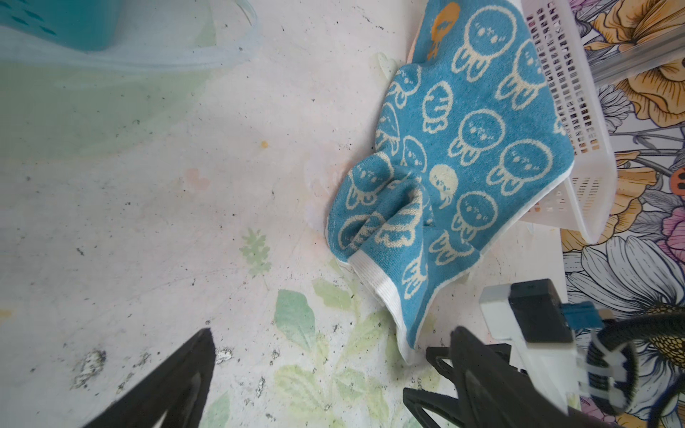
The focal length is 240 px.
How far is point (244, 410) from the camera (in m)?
0.171
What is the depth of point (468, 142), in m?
0.305
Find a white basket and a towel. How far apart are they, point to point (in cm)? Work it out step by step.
White basket: pixel (574, 207), depth ≈ 28.8 cm
Towel: pixel (474, 150), depth ≈ 30.5 cm
Difference in the image plane ≈ 12.9 cm
Depth difference = 30.5 - 28.8 = 1.7 cm
Straight-line distance = sqrt(difference in the image plane^2 + depth difference^2) = sqrt(12.9^2 + 1.7^2) = 13.0 cm
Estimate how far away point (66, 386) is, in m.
0.129
